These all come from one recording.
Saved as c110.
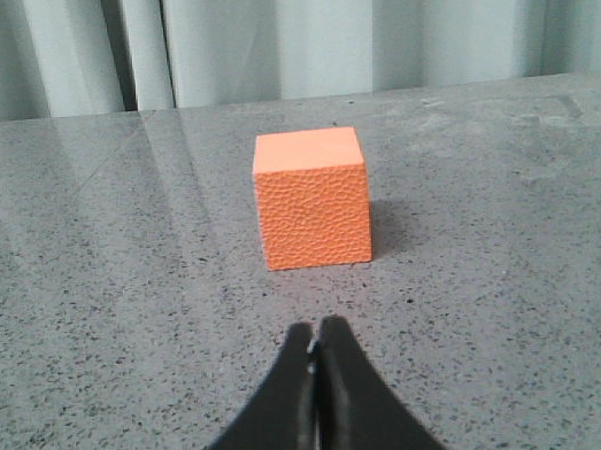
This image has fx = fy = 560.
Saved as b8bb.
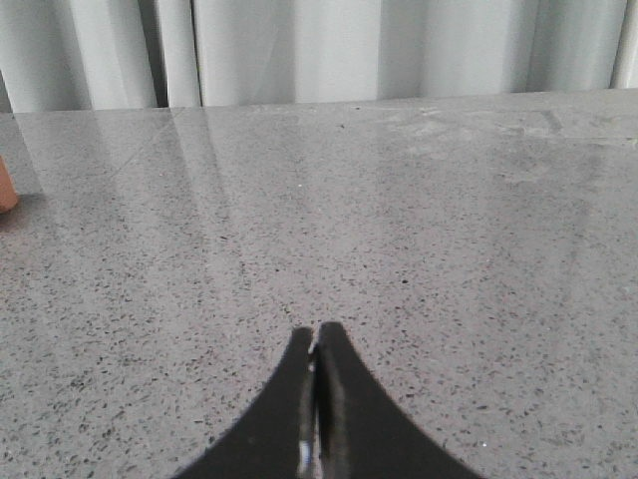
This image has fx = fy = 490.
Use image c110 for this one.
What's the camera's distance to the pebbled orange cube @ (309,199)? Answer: 29.6 cm.
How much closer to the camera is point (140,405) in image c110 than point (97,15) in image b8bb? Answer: 36.8 cm.
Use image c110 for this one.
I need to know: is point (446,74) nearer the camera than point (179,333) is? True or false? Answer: False.
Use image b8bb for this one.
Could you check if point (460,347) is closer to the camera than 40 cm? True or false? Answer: True.
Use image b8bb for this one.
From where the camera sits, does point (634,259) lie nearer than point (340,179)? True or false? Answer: True.
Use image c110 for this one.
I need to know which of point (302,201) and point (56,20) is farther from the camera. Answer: Point (56,20).
